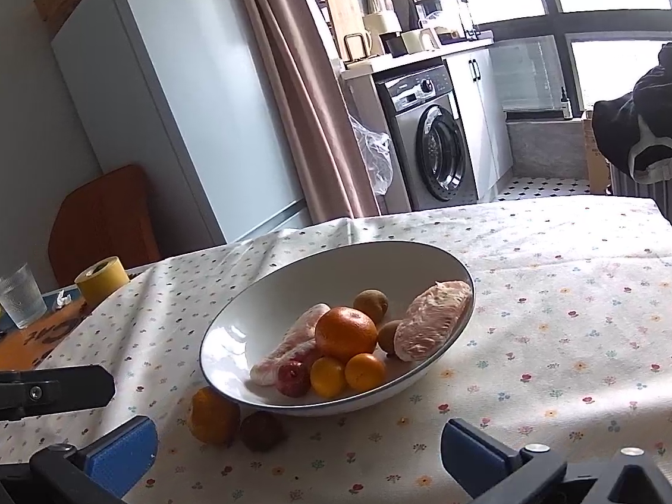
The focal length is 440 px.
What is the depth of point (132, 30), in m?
0.888
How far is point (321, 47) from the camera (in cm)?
118.3
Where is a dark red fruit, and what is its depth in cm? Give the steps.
Position in the image: (262, 431)
Edge pixels: (248, 415), (273, 448)
Apparent span = sqrt((273 - 248)^2 + (448 - 415)^2) = 41 px
Real span: about 2.6 cm
Depth = focal length * real span / apparent span = 440 * 2.6 / 41 = 27.9 cm
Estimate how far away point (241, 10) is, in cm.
107.6
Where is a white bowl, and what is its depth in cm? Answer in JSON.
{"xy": [285, 303], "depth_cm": 39.6}
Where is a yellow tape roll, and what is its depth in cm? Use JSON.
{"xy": [101, 280], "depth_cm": 62.6}
